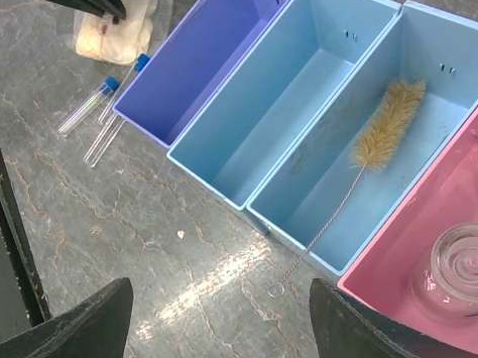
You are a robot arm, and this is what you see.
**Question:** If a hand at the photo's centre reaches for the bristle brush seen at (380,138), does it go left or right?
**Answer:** Right.

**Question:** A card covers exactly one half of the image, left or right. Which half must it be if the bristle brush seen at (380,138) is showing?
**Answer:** Left.

